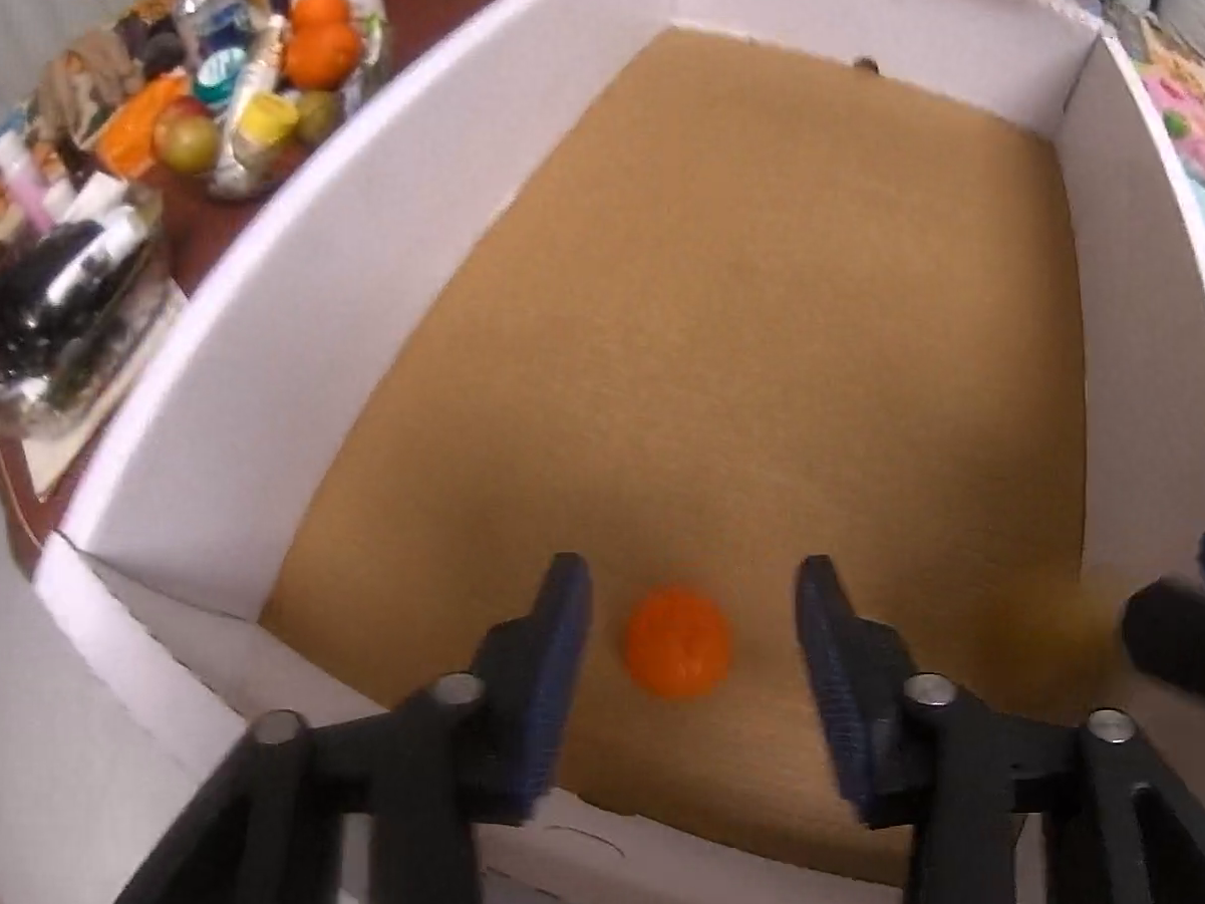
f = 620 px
depth from camera for the big white box 16.6cm
From this photo, how wide is the orange? 3.4cm
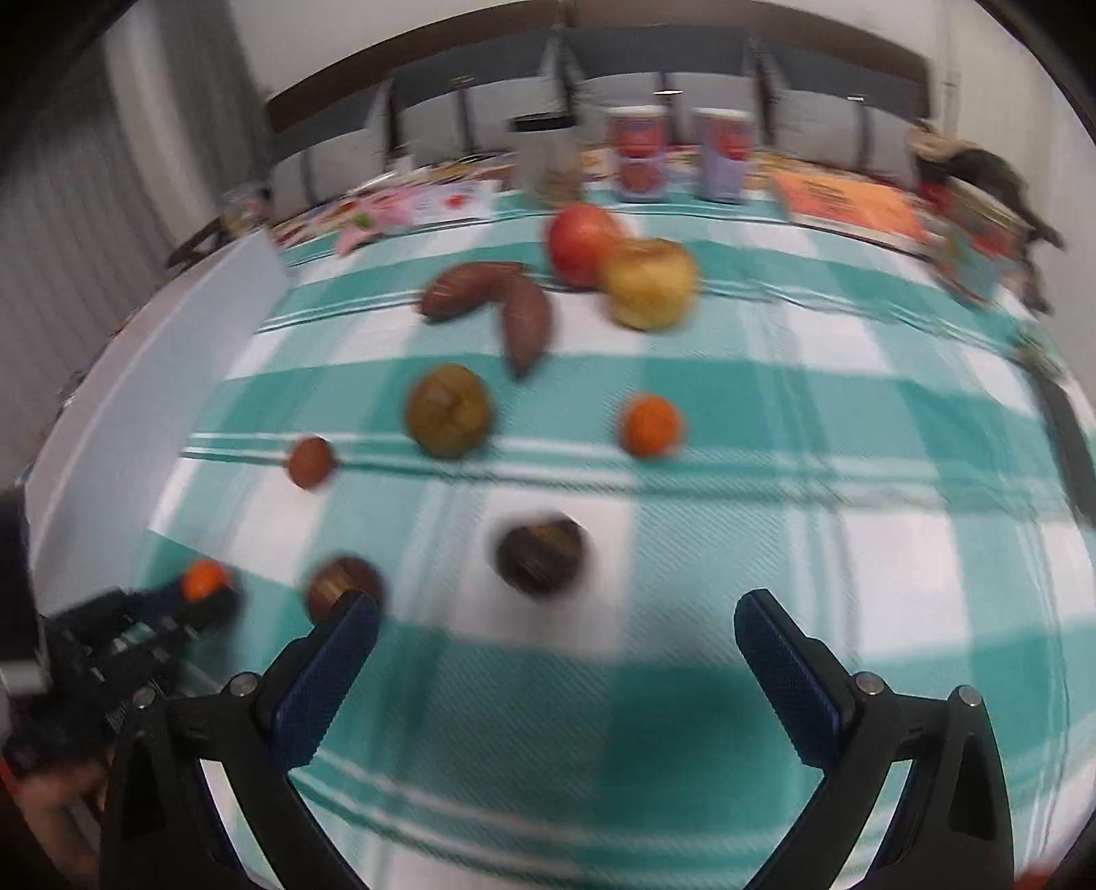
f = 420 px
depth from camera for the dark wrinkled fruit 15.4cm
From this photo, how wide is the dark wrinkled fruit? 3.6cm
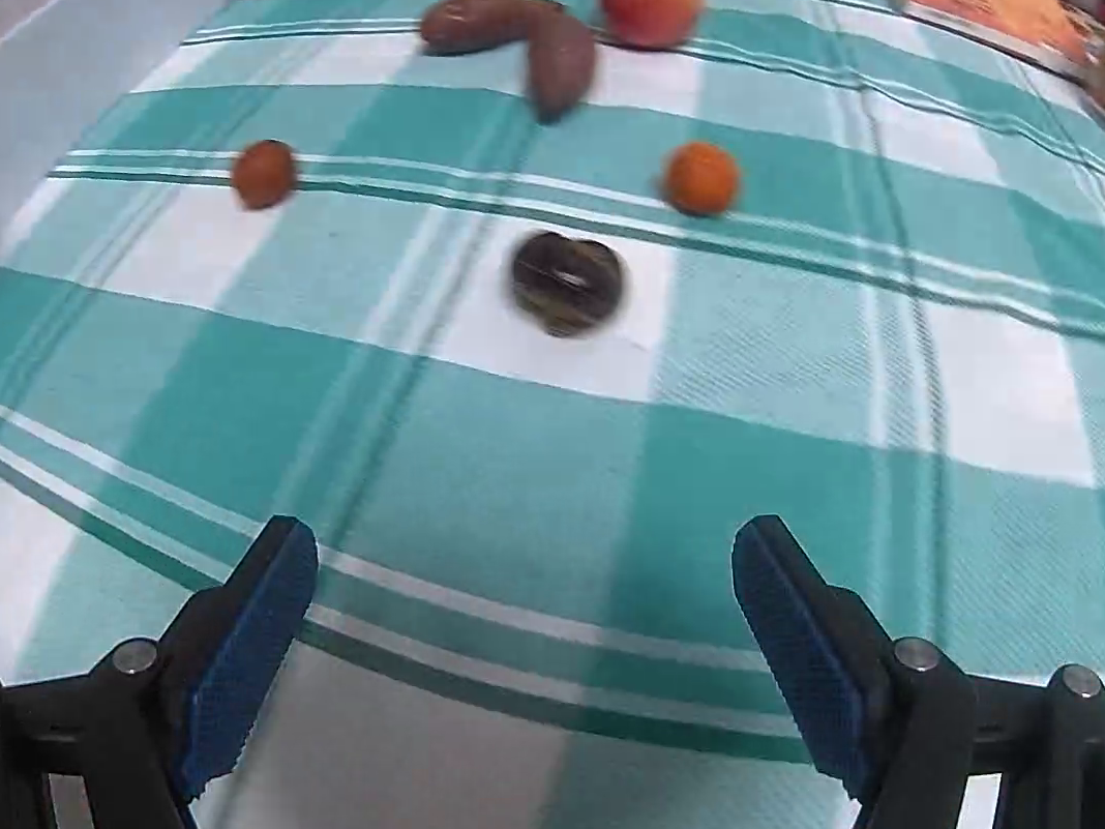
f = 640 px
depth from camera for the dark purple fruit at (x=567, y=284) 19.8cm
From this photo, how wide is the dark purple fruit at (x=567, y=284)? 3.8cm
